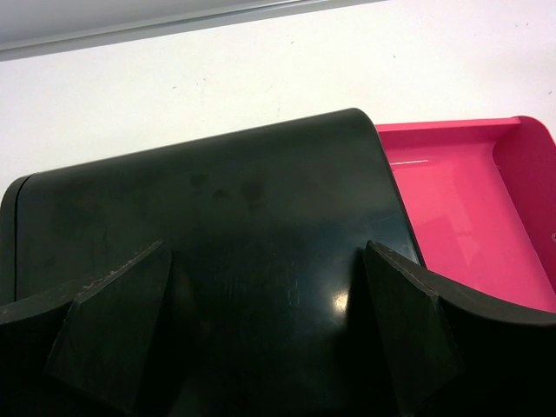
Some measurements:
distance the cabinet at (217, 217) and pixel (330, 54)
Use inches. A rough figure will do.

About 13 in.

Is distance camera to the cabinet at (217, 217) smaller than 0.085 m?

No.

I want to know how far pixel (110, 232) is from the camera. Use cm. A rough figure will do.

About 16 cm.

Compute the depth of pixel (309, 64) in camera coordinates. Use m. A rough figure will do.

About 0.40 m.

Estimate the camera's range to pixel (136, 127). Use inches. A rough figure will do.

About 15 in.

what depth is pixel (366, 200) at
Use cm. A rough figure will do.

About 16 cm.

